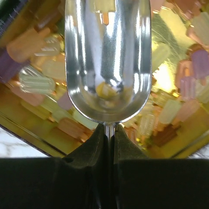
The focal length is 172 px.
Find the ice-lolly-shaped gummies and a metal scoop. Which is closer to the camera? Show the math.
Ice-lolly-shaped gummies: at (196, 65), depth ≈ 15.9 cm
Metal scoop: at (106, 56), depth ≈ 12.2 cm
Depths: 12.2 < 15.9
Closer: metal scoop
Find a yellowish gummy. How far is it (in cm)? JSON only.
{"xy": [104, 90], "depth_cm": 12.4}
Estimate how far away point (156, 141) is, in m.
0.198
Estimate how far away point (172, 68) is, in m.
0.160
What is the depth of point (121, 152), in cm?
8.5
